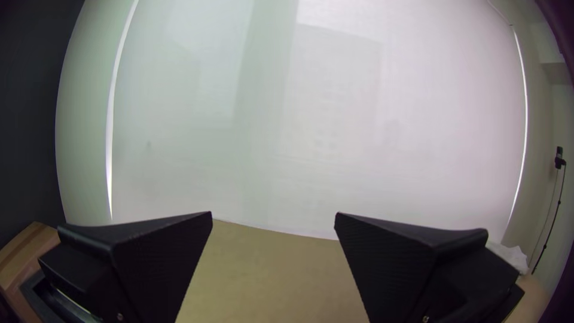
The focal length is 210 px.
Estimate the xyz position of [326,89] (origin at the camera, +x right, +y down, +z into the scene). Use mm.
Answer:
(133, -189, 490)

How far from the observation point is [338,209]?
0.535 metres

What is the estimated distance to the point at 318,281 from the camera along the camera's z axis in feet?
1.187

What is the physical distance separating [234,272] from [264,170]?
0.872 feet

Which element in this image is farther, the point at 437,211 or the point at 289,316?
the point at 437,211

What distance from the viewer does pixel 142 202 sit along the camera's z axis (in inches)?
22.81

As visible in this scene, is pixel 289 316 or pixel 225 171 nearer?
pixel 289 316

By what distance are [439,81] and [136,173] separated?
1015 mm

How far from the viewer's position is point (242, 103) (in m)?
0.508

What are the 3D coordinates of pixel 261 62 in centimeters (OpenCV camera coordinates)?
(-3.1, -26.1, 48.7)

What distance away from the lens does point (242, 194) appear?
0.546m

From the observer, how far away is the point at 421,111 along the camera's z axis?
47.7 cm

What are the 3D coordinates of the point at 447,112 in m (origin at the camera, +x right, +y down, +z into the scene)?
(0.550, -0.164, 0.466)

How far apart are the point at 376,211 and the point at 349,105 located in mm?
304

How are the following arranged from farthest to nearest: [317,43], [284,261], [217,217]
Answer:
[217,217] → [317,43] → [284,261]

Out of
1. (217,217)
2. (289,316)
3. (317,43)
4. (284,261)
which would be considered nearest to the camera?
(289,316)

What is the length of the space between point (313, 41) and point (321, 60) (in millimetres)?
58

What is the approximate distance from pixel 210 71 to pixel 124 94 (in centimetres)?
32.3

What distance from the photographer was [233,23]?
46.9cm

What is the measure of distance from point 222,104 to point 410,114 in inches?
20.57

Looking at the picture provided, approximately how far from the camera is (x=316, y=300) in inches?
12.02

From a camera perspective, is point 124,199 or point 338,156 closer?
point 338,156

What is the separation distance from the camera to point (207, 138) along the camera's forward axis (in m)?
0.529
